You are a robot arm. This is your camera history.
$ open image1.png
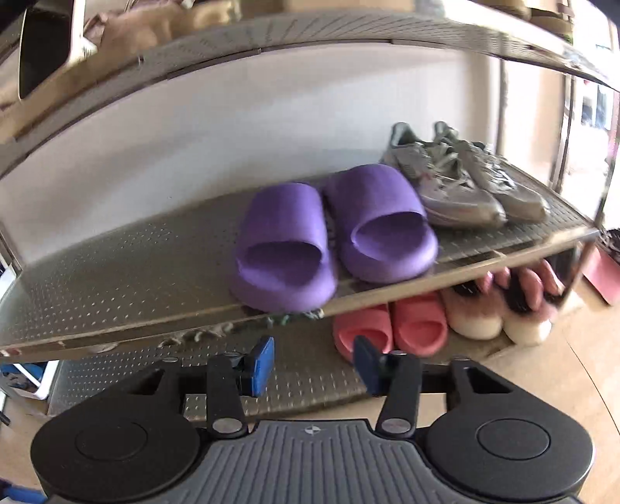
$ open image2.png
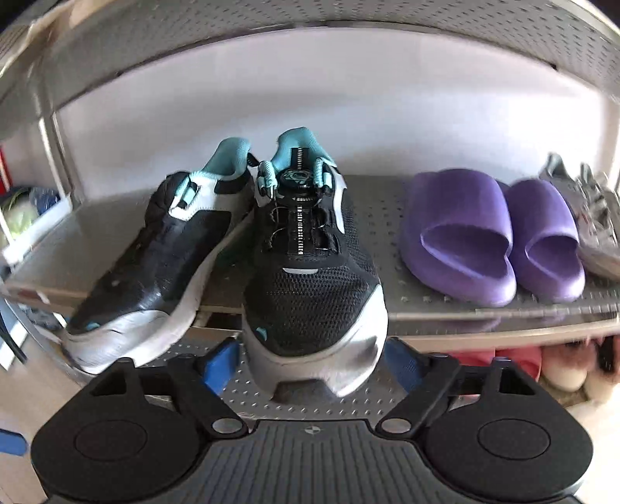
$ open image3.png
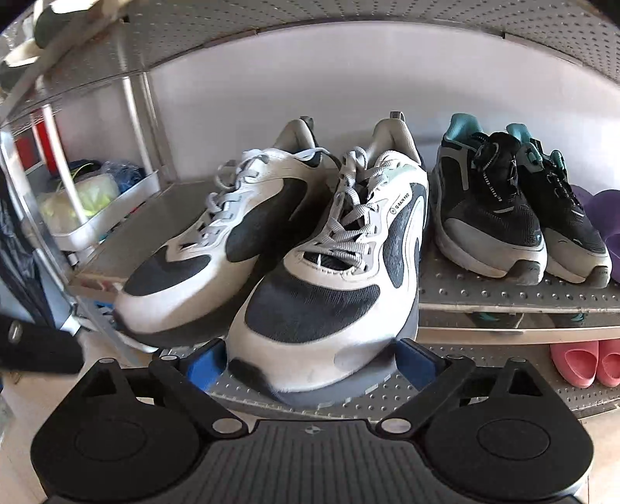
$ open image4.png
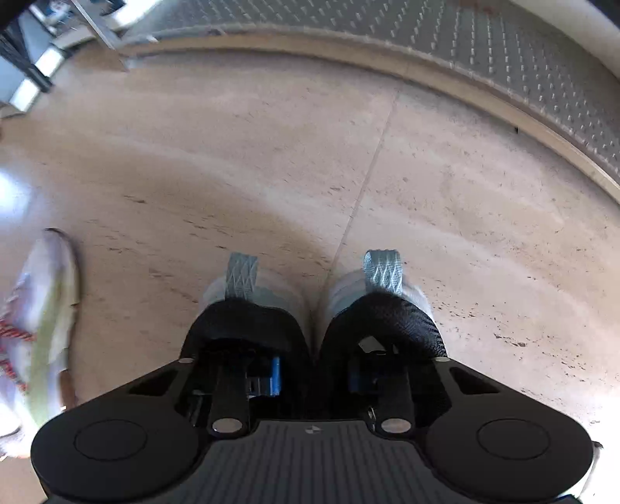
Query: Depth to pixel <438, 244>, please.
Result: 22.8 centimeters
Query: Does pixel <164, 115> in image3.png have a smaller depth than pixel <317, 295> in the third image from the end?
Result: nope
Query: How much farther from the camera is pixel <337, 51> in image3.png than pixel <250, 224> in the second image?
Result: 6.9 centimeters
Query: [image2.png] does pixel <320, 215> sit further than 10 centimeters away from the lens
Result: yep
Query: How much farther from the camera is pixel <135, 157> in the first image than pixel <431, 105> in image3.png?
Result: 6.8 centimeters
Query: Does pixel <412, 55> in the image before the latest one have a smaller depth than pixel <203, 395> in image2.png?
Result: nope
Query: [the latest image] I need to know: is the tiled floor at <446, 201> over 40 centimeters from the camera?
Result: nope
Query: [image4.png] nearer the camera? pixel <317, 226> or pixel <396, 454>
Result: pixel <396, 454>
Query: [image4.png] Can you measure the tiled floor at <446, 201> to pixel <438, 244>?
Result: 4.3 centimeters
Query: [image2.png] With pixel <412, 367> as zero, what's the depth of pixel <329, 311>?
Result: 2.2 centimeters
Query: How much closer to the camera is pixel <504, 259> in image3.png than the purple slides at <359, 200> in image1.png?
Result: 11.4 centimeters
